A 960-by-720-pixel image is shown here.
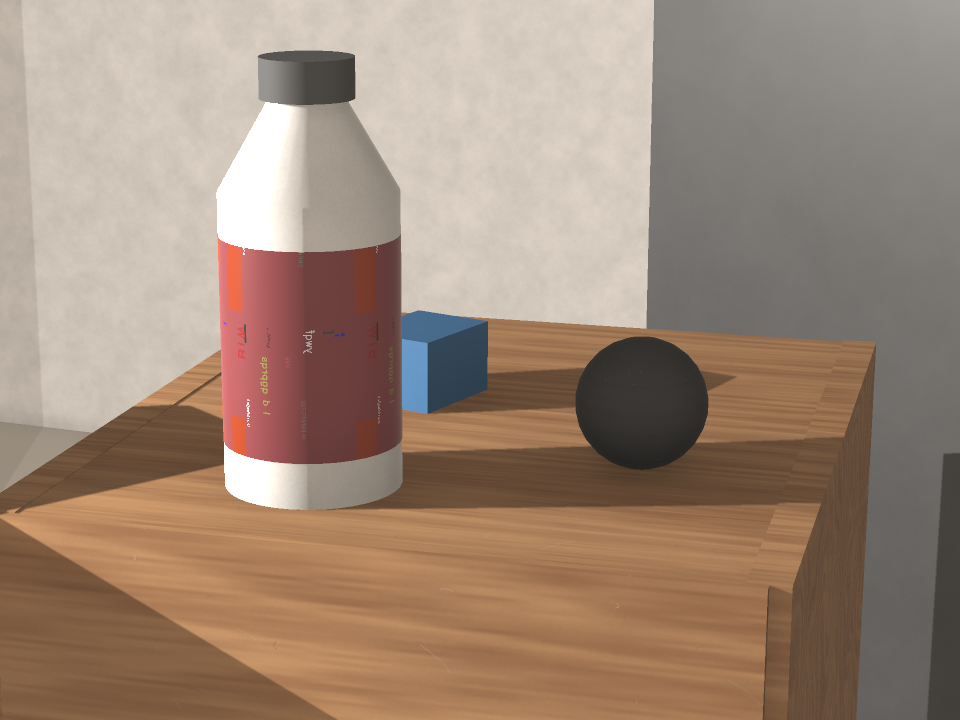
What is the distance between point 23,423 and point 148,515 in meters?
3.971

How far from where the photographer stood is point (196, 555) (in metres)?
0.638

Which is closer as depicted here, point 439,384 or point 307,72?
point 307,72

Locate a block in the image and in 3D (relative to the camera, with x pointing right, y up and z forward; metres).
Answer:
(442, 360), at (-0.014, 0.000, 0.765)

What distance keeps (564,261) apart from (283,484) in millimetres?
3358

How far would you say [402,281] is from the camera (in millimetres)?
4130

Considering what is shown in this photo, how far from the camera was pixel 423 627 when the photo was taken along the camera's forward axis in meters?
0.625

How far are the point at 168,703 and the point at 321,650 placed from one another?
55mm

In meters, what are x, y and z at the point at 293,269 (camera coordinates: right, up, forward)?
(-0.056, 0.027, 0.639)

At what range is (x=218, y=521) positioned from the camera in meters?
0.648

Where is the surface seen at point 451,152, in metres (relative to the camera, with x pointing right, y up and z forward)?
(-0.054, 0.396, 4.029)

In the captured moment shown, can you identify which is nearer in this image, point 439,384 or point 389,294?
point 389,294

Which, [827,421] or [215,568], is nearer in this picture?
[215,568]

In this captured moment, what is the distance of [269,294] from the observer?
2.110 feet

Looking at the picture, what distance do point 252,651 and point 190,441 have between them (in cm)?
11.1

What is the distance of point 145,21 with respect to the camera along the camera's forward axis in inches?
165.01

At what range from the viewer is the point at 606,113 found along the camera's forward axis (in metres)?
3.902

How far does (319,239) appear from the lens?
63.7 centimetres
